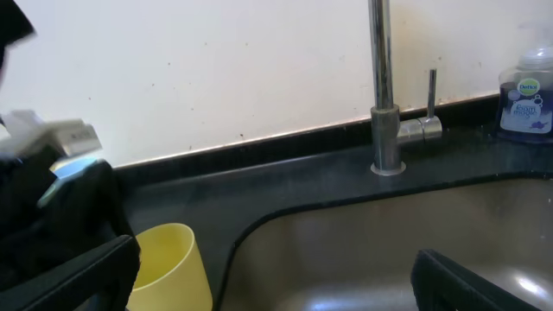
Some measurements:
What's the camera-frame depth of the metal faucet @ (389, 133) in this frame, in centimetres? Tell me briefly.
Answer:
Roughly 37.5 cm from the viewpoint.
